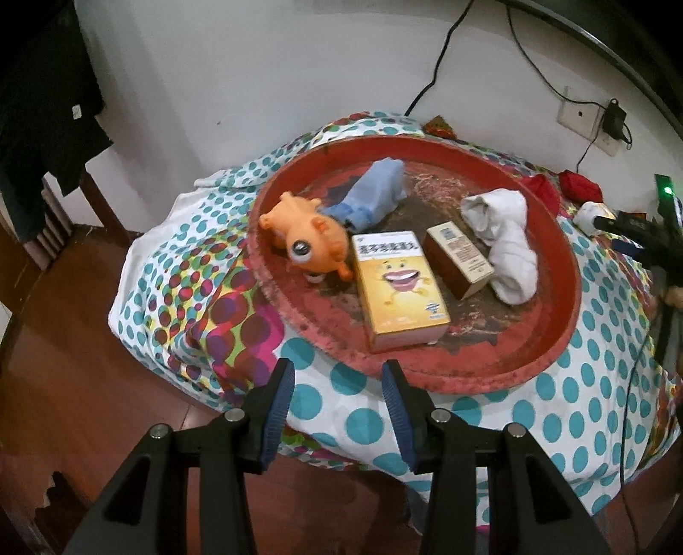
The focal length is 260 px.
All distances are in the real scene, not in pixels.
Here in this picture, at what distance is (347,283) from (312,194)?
131 millimetres

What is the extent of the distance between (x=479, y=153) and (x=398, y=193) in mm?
266

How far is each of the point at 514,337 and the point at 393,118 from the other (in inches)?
15.53

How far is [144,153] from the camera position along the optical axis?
1.997 feet

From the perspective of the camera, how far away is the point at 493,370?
0.530 ft

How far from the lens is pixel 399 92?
0.360 metres

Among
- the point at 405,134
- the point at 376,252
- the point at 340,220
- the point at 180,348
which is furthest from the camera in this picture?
the point at 405,134

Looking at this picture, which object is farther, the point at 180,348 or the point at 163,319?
the point at 163,319

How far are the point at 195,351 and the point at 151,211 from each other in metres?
0.986

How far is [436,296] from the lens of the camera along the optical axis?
6.56 inches

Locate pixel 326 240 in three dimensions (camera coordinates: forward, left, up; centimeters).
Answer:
(17.0, 0.7, 3.6)

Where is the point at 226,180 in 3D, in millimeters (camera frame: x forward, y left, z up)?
(542, 264, 270)

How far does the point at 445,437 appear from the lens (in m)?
0.063

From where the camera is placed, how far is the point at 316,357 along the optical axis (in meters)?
0.176

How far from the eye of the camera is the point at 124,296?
36.6 cm

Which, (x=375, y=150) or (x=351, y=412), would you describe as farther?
(x=375, y=150)

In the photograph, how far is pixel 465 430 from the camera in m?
0.064

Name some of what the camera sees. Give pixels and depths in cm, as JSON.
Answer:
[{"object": "red tray", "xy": [555, 342], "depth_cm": 13.5}]
